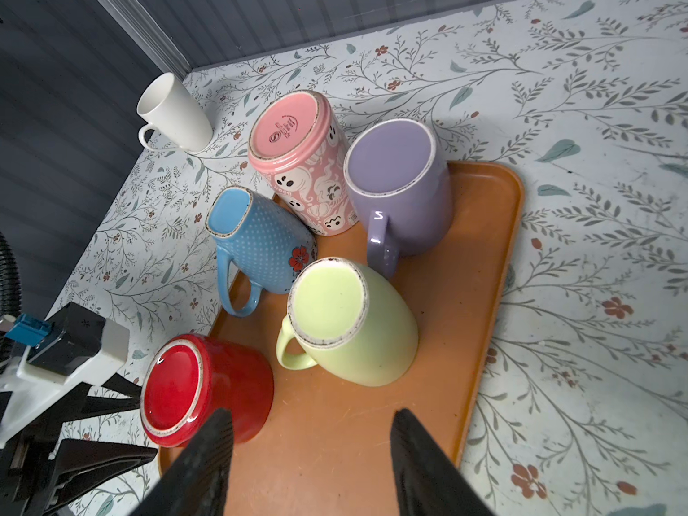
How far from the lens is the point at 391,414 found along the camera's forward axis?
25.2 cm

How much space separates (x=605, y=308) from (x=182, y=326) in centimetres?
42.3

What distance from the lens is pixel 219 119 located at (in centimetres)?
53.5

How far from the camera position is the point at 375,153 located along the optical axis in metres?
0.251

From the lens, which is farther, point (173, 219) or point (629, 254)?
point (173, 219)

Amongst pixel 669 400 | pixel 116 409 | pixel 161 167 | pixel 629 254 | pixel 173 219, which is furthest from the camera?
pixel 161 167

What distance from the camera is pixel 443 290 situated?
0.904 ft

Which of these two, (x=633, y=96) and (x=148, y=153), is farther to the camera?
(x=148, y=153)

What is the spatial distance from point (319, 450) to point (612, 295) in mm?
248

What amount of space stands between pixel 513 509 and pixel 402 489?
0.179 m

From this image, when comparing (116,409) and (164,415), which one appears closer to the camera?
(164,415)

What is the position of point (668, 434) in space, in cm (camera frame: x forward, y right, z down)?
(20.3, 18.9, 9.7)

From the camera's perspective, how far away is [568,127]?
29.5 centimetres

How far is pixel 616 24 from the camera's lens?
1.034 feet

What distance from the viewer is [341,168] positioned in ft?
0.903

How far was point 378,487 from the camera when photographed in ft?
0.775

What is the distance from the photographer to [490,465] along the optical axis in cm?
22.3

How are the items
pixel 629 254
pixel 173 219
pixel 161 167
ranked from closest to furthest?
pixel 629 254 < pixel 173 219 < pixel 161 167

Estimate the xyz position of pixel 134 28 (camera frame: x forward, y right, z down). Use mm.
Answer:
(600, -456, -466)

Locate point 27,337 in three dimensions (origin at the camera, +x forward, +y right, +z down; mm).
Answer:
(163, -192, 45)

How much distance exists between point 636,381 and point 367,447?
0.604ft

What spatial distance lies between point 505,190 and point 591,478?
0.202m

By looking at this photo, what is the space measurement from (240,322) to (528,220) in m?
0.304
